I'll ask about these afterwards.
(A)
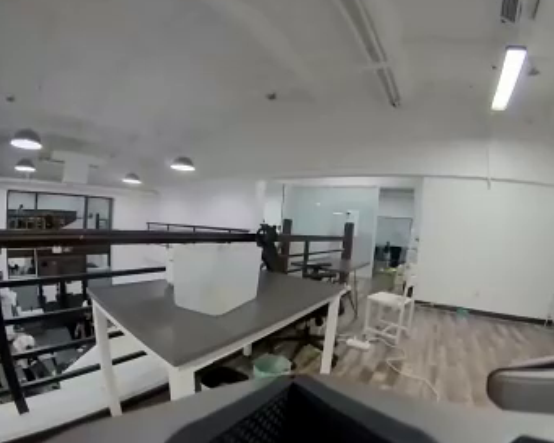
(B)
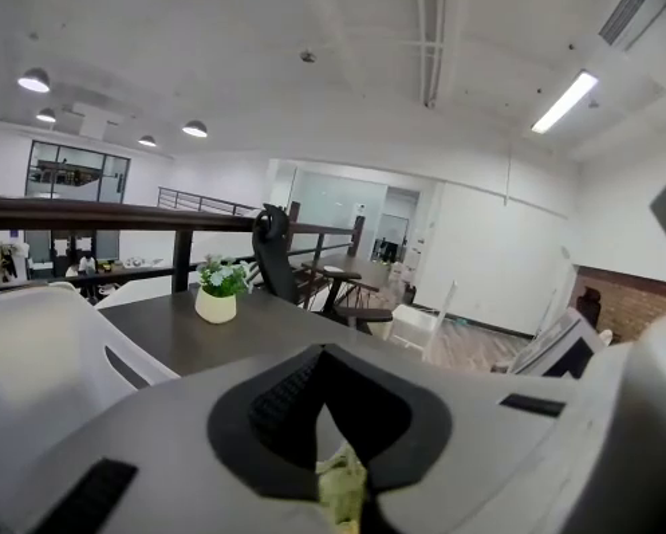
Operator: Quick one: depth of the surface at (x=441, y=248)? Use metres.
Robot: 3.18
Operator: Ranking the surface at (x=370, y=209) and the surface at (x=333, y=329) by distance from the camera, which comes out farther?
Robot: surface at (x=370, y=209)
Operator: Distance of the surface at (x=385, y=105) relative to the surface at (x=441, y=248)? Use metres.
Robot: 2.69
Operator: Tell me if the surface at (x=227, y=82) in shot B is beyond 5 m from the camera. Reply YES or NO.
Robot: NO
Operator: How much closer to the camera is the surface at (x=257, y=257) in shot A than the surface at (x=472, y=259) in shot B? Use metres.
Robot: 1.97
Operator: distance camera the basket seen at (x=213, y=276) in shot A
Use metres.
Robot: 0.81
